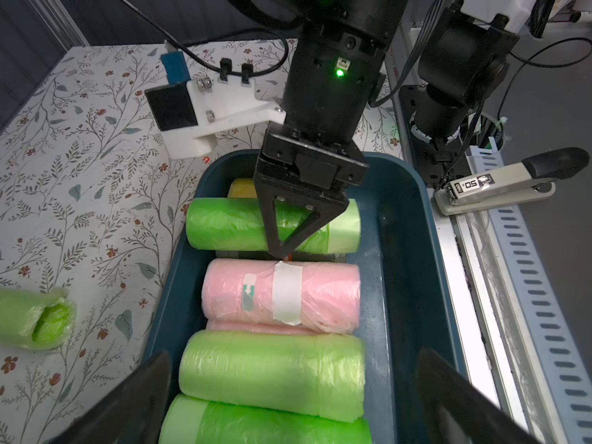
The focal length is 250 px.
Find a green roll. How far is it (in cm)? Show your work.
Location: (28, 319)
Endpoints: (3, 342), (6, 287)
Size in the image = √((6 - 3)² + (342 - 287)²) = 55 px
Real size ≈ 5.5 cm
Distance from the camera = focal length · real size / size in the image = 250 · 5.5 / 55 = 25.0 cm
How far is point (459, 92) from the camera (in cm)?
28.5
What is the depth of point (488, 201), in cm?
31.4
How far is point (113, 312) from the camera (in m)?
0.29
